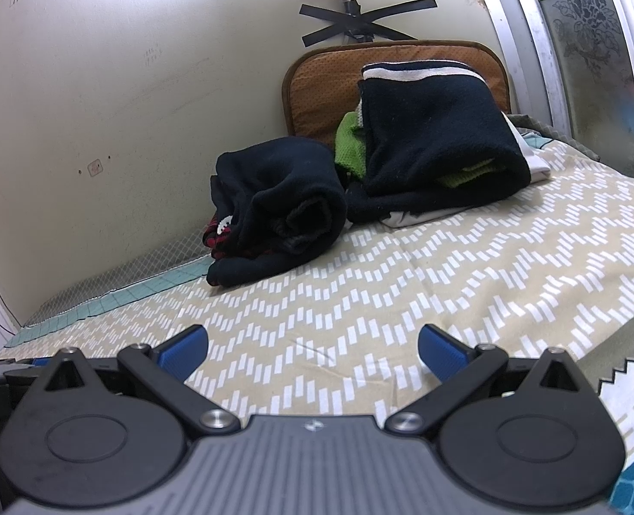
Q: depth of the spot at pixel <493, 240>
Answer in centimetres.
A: 22.3
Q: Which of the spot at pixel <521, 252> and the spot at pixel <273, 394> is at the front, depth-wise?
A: spot at pixel <273, 394>
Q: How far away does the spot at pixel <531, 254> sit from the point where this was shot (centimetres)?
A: 19.4
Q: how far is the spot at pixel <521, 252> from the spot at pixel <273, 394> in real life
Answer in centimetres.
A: 19.2
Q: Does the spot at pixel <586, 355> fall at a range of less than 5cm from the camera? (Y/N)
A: N.
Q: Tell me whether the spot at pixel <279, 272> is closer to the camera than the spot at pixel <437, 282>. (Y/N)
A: N.
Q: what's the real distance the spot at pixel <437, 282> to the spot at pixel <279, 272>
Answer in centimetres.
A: 13.4
